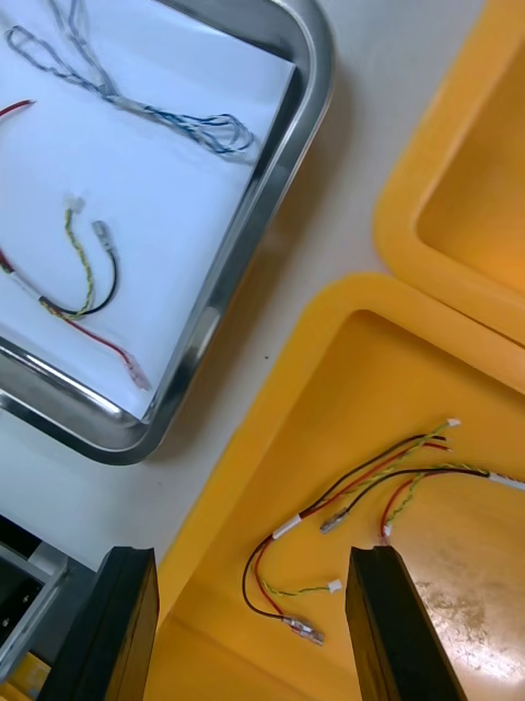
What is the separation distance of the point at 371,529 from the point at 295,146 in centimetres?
22.0

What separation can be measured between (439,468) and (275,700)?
0.694 ft

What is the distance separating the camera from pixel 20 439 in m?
0.30

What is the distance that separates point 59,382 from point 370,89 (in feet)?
0.79

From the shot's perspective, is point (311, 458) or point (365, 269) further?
point (311, 458)

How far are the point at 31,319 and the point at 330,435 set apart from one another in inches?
7.85

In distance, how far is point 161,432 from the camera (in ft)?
0.79

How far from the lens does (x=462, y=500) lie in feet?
0.82

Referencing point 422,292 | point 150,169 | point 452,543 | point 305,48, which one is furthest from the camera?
point 452,543

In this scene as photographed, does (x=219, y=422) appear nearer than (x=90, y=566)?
Yes

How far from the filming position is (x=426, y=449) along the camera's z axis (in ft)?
0.80

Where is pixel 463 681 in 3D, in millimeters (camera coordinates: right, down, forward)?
(138, 218, 281)

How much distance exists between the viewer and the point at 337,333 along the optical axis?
6.86 inches

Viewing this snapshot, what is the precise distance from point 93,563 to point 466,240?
332 millimetres

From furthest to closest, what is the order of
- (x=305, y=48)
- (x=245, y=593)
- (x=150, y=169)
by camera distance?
(x=245, y=593), (x=150, y=169), (x=305, y=48)

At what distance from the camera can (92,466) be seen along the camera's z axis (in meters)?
0.30

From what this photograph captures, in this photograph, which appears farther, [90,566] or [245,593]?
[90,566]

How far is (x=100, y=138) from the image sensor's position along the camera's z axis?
23.4cm

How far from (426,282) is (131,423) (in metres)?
0.19

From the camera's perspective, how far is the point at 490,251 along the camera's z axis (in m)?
0.21

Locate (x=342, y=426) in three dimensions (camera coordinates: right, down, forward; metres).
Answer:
(0.052, 0.044, 0.252)

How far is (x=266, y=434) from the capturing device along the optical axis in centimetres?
19.0

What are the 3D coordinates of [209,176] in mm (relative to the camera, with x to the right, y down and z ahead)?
(-23, -91, 227)
